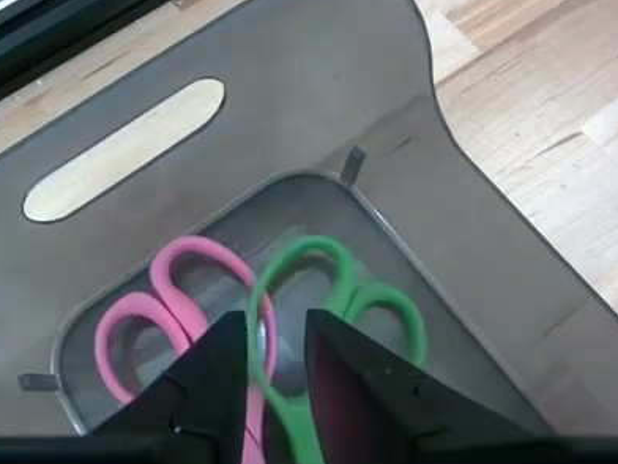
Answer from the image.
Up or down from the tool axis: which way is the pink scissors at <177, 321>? It's down.
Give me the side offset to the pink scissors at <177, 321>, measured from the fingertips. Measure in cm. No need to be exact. From here, 3 cm to the left.
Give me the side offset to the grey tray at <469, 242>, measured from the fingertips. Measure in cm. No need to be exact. From here, 7 cm to the right.
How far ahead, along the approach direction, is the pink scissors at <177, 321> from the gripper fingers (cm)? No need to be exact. 5 cm more.
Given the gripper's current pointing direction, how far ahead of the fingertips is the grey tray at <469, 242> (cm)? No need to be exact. Around 7 cm to go.
